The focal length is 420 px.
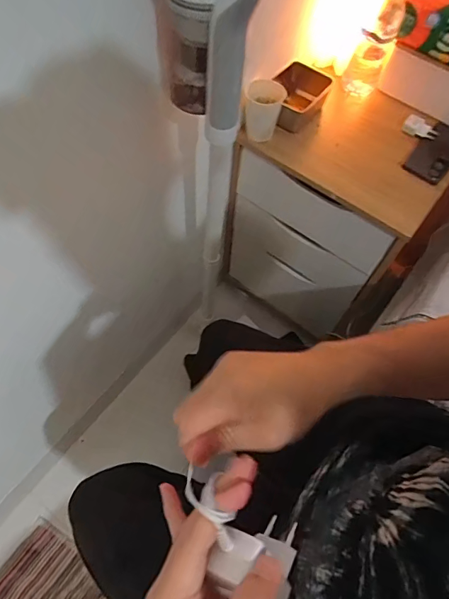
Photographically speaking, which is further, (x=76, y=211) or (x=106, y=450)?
(x=106, y=450)

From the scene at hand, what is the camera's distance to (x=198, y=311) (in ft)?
3.747

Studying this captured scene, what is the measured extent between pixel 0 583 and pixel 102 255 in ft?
2.469

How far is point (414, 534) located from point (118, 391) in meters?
0.856

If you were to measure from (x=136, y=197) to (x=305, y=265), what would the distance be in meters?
0.428

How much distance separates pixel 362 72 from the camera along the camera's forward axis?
2.834 ft

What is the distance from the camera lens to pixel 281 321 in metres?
1.250

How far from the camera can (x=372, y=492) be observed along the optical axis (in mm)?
431

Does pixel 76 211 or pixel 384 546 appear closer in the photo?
pixel 384 546

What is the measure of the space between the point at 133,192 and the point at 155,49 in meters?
0.287

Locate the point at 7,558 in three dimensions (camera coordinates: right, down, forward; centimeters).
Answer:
(-51.0, 60.8, 99.6)

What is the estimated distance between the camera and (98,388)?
1.023m

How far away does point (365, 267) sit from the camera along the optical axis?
86.5 centimetres

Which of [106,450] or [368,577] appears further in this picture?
[106,450]

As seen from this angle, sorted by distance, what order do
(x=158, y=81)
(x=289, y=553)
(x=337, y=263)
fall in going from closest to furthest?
(x=289, y=553) → (x=158, y=81) → (x=337, y=263)

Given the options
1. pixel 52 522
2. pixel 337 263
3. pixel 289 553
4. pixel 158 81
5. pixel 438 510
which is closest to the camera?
pixel 289 553

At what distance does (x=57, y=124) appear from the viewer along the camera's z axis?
67.2 centimetres

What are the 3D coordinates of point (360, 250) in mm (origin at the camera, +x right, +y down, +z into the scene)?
(272, -97, 845)

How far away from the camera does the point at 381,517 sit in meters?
0.392

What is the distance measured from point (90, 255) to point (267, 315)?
57.0cm

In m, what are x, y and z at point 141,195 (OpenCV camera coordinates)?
(-0.158, -0.199, 0.805)

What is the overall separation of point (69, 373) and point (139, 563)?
48.3cm

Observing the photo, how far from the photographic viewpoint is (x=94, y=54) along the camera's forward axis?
1.872 ft
